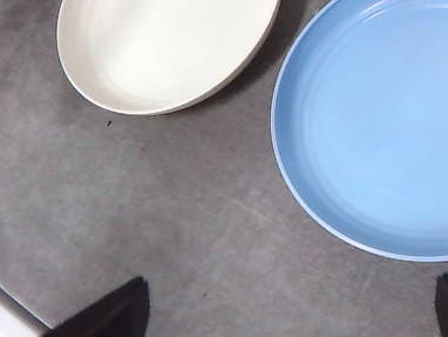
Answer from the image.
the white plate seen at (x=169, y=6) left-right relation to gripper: Left.
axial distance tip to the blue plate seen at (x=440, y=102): 23.3 cm.
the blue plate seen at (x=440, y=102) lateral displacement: Right 9.6 cm.
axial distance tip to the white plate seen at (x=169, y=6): 35.6 cm.
